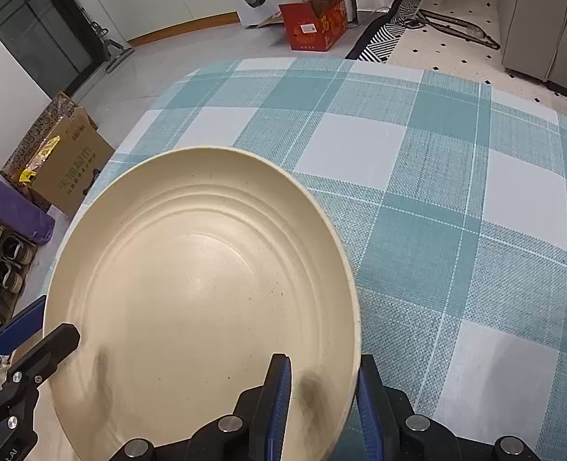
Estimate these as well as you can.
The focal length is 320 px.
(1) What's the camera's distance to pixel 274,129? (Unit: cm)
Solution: approx. 28.5 centimeters
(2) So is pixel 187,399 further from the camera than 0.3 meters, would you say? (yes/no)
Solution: no
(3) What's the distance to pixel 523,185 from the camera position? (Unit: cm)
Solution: approx. 19.4 centimeters
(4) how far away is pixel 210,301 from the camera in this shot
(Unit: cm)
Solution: approx. 15.8 centimeters
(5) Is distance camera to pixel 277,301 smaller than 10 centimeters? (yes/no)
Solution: no
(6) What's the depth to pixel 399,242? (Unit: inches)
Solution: approx. 7.9 inches
